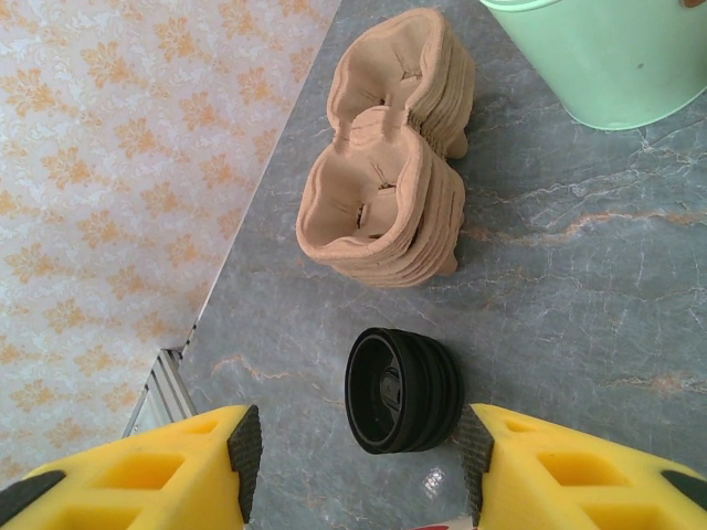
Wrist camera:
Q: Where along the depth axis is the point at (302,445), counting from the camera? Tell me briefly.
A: From the lens, the point at (302,445) is about 0.446 metres away.
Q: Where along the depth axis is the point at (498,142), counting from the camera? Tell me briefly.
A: From the lens, the point at (498,142) is about 0.365 metres away.
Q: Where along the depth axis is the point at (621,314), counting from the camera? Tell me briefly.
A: From the lens, the point at (621,314) is about 0.271 metres away.
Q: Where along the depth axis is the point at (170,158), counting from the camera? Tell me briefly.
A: From the lens, the point at (170,158) is about 0.633 metres away.
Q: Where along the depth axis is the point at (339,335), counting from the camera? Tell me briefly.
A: From the lens, the point at (339,335) is about 0.445 metres away.
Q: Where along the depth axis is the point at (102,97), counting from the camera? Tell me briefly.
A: From the lens, the point at (102,97) is about 0.555 metres away.
